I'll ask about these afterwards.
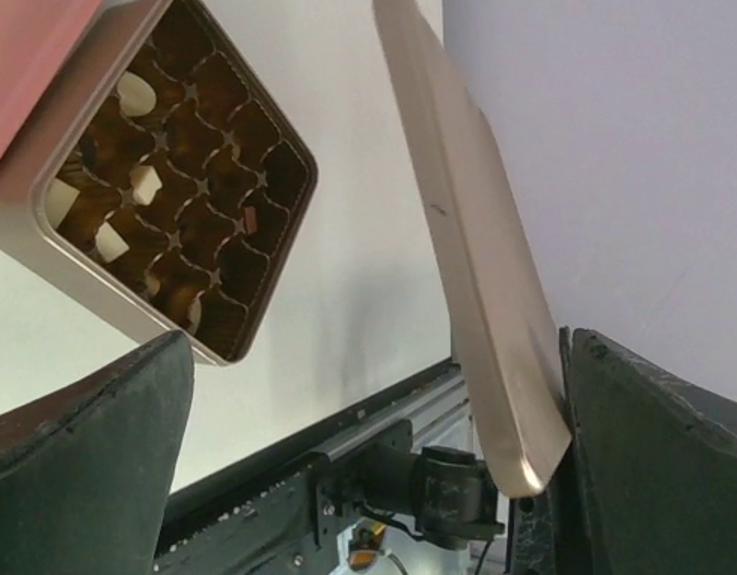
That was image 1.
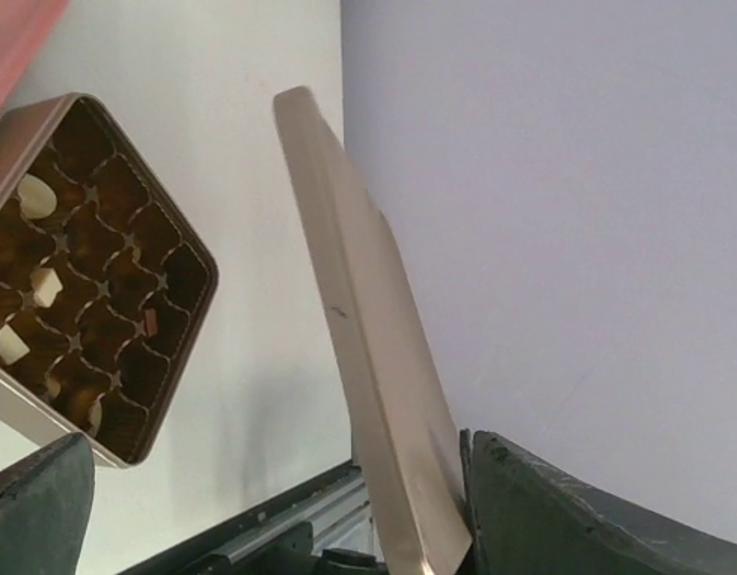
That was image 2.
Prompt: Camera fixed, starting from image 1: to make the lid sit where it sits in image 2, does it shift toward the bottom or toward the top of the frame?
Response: toward the bottom

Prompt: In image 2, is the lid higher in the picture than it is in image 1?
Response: no

